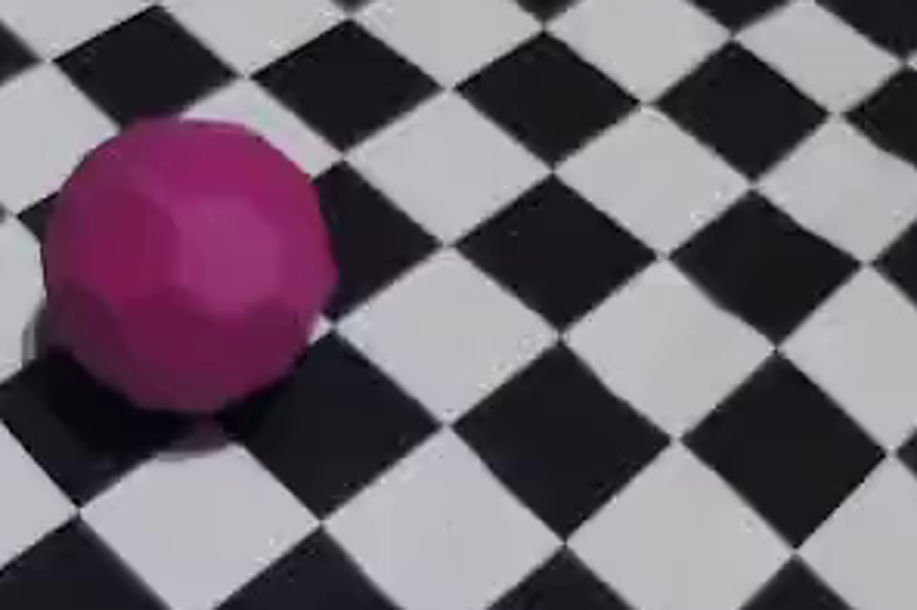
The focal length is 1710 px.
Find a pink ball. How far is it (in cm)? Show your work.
Location: (187, 233)
Endpoints: (188, 122), (188, 413)
Size in pixels = 413 − 122 = 291 px
Physical size ≈ 3.3 cm
Distance from the camera = focal length × physical size ÷ size in pixels = 1710 × 3.3 ÷ 291 = 19.4 cm
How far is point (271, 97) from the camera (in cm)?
23.2
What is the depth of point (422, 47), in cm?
23.9
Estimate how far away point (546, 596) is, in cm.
19.3
